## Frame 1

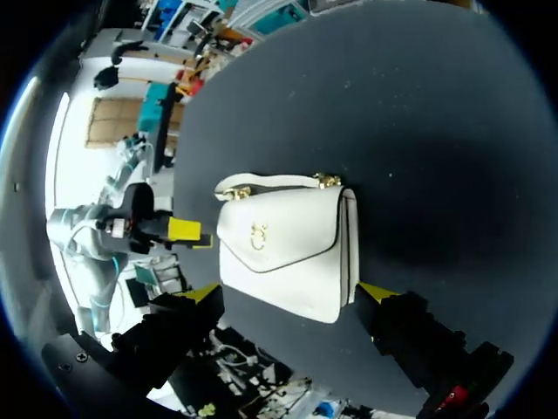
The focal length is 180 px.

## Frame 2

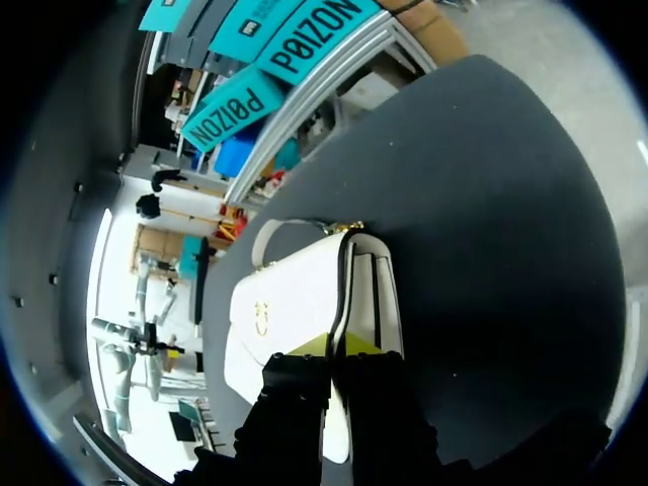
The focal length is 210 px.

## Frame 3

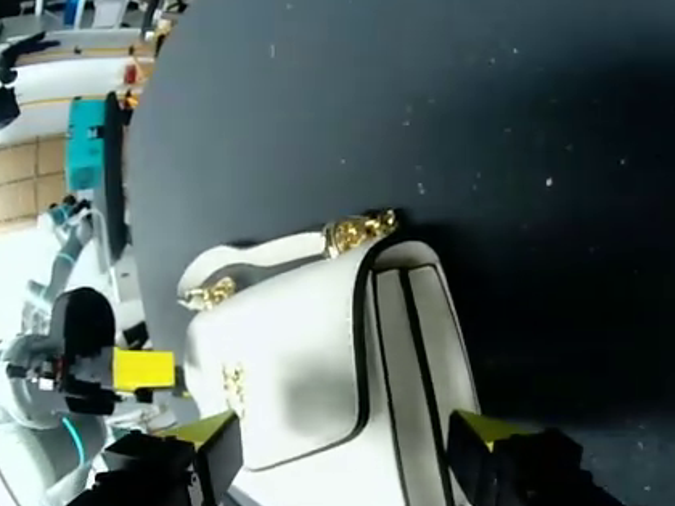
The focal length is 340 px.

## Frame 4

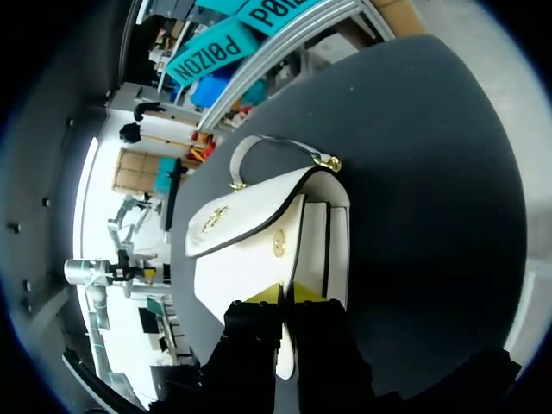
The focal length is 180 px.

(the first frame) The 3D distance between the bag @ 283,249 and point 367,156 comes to 5.2 inches.
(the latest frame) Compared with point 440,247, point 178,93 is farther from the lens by 92.2 inches.
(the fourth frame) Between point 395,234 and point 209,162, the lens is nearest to point 395,234.
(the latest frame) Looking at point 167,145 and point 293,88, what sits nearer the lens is point 293,88.
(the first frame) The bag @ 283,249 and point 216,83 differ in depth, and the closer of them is the bag @ 283,249.
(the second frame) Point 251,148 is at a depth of 26.3 inches.
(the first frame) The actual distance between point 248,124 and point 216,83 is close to 10.0 inches.
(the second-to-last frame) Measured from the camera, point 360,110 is 5.9 inches away.
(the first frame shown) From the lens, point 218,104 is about 14.6 inches away.
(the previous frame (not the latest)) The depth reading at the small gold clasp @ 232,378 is 6.3 inches.
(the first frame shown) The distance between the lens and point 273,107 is 10.1 inches.
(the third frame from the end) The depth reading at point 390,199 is 6.0 inches.
